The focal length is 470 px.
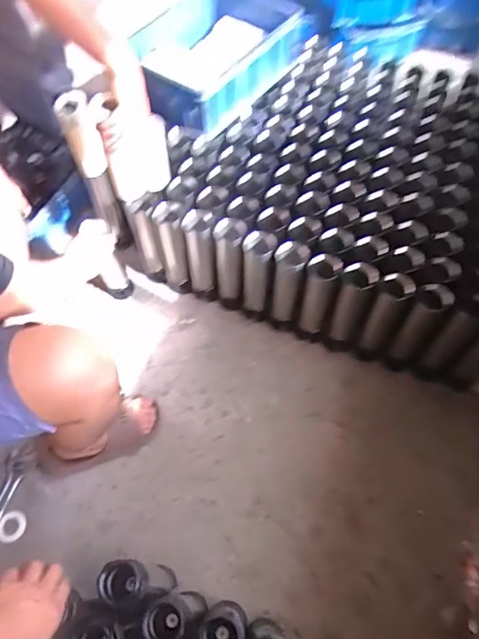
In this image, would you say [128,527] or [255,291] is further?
[255,291]

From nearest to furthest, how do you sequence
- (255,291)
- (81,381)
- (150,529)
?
1. (81,381)
2. (150,529)
3. (255,291)

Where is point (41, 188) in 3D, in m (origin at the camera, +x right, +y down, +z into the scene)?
(-0.582, -0.387, 1.380)

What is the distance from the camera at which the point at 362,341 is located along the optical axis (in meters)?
1.156

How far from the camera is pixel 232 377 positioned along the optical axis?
1.204 meters

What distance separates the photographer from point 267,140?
1.241 m

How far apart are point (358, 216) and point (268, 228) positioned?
0.209 m

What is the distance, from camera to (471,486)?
3.333ft

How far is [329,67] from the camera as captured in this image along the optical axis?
4.630ft

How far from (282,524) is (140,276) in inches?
29.31

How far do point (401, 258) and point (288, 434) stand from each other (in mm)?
481

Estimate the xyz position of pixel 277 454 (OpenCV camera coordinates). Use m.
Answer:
(0.088, 0.313, 1.091)

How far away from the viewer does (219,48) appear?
140.9 cm

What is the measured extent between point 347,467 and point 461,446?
0.257 m

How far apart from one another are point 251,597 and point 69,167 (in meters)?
1.190

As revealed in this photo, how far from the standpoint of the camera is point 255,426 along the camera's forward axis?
1.137 m

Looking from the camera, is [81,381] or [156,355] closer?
[81,381]

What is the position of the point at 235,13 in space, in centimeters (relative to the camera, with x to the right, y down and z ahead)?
(-1.0, -88.8, 135.9)

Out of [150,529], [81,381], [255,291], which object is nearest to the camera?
[81,381]

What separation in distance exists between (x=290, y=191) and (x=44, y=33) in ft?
2.479

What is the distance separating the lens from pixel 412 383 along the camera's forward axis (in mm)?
1202

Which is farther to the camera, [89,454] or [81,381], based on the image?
[89,454]

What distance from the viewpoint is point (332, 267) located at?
3.288ft
